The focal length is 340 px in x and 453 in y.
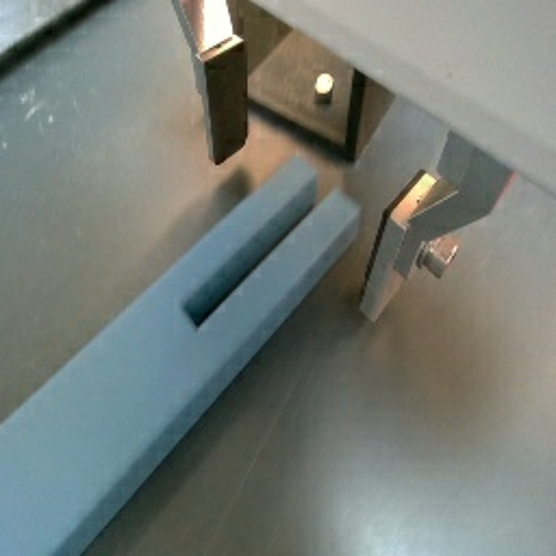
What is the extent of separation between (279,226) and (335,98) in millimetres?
80

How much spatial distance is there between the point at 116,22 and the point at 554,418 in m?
0.316

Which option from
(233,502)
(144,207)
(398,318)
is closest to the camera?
(233,502)

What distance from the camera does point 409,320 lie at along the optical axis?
13.8 cm

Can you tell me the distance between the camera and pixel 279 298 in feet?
0.414

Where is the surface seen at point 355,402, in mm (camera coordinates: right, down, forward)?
(30, 34, 124)

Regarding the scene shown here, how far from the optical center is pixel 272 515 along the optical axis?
0.358 ft

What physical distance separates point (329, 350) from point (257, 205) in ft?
0.181

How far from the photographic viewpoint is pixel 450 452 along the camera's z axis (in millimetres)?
115

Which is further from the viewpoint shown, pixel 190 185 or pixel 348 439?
pixel 190 185

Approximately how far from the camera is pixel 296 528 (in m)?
0.107

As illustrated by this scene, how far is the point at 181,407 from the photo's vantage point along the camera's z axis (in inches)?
4.34

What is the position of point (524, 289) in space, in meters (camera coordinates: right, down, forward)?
(0.106, 0.003, 0.142)

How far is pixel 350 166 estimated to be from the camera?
0.583ft

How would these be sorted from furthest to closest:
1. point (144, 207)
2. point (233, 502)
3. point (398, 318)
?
point (144, 207)
point (398, 318)
point (233, 502)

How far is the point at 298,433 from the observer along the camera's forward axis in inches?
4.72

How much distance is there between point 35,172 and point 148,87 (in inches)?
3.02

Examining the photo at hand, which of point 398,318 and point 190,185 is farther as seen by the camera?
point 190,185

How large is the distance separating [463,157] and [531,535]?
8.9cm

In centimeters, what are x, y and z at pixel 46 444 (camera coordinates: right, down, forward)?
(-7.1, 3.9, 10.6)

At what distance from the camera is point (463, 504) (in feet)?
0.355

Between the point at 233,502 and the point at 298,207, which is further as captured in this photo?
the point at 298,207

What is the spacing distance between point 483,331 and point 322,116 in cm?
11.2
